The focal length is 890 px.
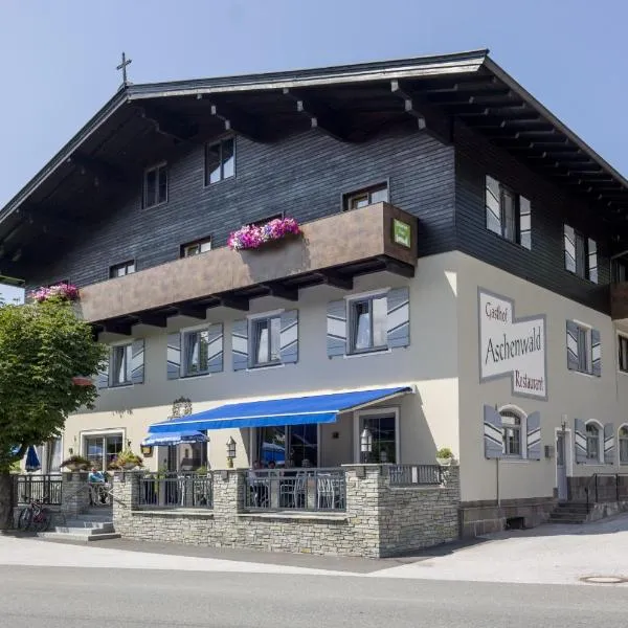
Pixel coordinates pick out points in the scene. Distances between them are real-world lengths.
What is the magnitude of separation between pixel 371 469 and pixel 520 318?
6.90 m

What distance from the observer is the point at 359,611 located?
35.1ft

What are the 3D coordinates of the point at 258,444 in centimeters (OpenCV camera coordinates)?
(-147, 342, 2347)

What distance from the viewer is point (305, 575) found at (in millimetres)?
14812

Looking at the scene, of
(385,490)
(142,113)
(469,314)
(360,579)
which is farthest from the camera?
(142,113)

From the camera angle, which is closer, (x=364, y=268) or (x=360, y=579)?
(x=360, y=579)

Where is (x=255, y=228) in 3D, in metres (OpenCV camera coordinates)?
(-1.41, -2.07, 21.77)

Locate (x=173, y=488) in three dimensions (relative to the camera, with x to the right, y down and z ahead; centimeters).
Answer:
(-336, 416, 2138)

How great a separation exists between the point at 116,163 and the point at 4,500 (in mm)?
11008

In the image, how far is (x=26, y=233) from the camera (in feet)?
102

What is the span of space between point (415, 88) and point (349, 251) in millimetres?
3886

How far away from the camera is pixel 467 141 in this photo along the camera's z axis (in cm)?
2086

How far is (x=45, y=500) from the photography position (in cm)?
2489

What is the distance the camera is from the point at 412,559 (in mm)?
16609

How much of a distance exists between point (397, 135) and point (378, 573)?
10.6 metres

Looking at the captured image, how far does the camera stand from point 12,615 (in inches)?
406

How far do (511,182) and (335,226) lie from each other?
5.16m

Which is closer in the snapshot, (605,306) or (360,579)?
(360,579)

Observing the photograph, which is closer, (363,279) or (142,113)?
(363,279)

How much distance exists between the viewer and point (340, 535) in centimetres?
1736

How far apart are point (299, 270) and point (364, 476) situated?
5.73 metres

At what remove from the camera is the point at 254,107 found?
23.8 m

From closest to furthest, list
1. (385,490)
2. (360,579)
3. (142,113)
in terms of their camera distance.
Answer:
1. (360,579)
2. (385,490)
3. (142,113)
